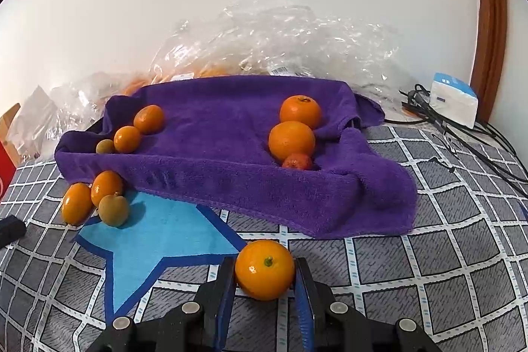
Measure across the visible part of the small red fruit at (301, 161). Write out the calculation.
Real size ≈ 2.0 cm
Endpoints: (285, 159), (312, 163)
Size in the image = √((312 - 285)² + (163 - 159)²) = 27 px
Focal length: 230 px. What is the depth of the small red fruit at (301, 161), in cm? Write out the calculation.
Depth = focal length × real size / size in the image = 230 × 2.0 / 27 = 17.0 cm
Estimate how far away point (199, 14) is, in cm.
33.2
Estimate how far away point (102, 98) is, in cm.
30.9
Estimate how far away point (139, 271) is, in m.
0.136
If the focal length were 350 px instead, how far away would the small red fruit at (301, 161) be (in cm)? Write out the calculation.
Depth = focal length × real size / size in the image = 350 × 2.0 / 27 = 25.9 cm
